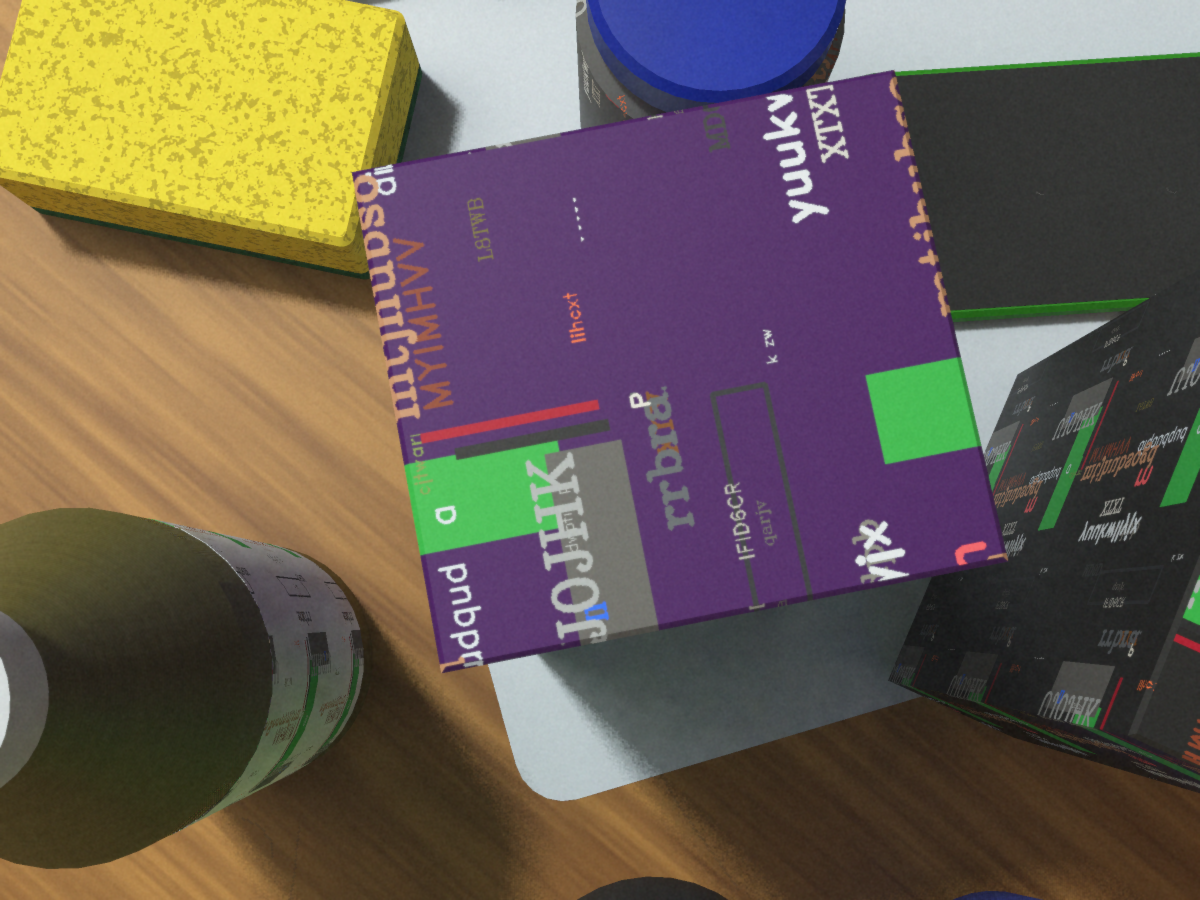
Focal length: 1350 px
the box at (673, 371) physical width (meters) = 0.075
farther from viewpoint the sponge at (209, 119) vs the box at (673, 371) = sponge
